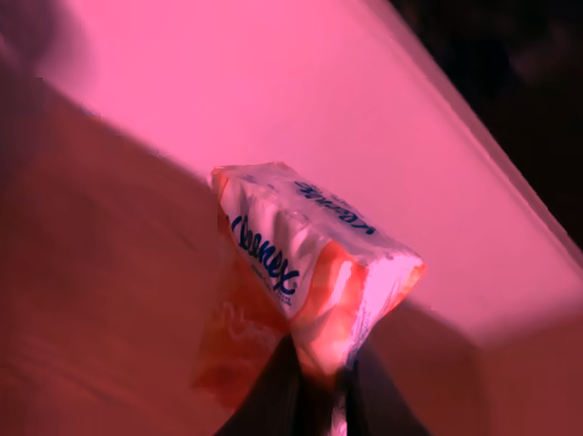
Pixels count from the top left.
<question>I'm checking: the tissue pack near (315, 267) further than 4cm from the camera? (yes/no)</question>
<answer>Yes</answer>
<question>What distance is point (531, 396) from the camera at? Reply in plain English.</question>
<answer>Depth: 85.6cm.</answer>
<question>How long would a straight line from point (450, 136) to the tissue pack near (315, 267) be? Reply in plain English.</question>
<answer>Looks like 56.1cm.</answer>
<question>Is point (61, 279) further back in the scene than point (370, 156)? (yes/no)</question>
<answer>No</answer>
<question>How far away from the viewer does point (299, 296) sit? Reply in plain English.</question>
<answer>7.9cm, roughly.</answer>
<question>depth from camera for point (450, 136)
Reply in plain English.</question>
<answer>57.1cm from the camera.</answer>
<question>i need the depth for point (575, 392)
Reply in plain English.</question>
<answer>78.8cm from the camera.</answer>
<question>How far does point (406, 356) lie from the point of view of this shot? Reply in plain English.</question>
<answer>That's 85.0cm.</answer>
